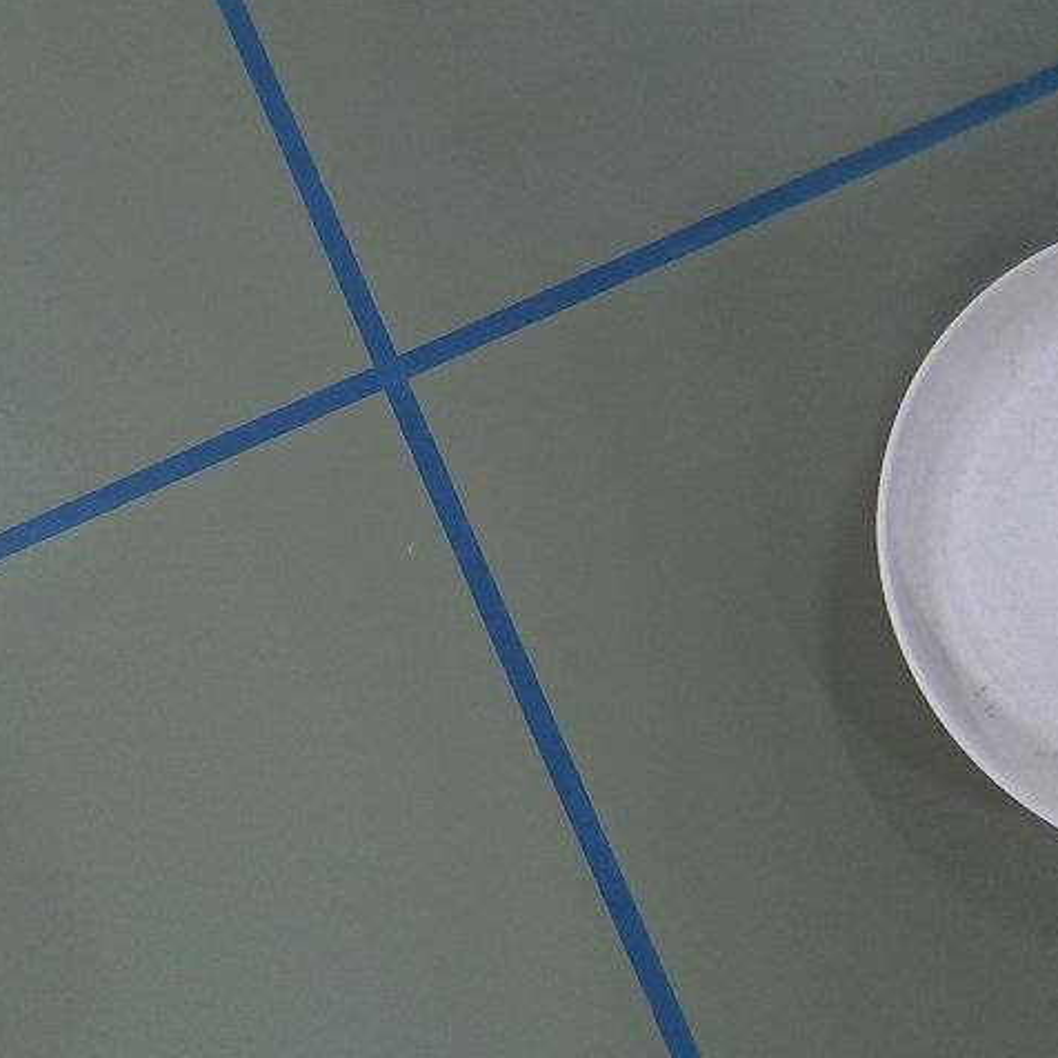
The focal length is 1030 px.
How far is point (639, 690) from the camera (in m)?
0.387
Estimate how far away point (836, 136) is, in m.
0.399
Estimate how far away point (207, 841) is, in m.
0.394
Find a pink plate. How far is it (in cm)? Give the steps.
Location: (1054, 550)
Endpoints: (1019, 265), (1019, 801)
Size in pixels = 801 - 265 = 536 px
Actual size ≈ 18.7 cm
Depth = focal length × actual size / size in pixels = 1030 × 18.7 / 536 = 35.9 cm
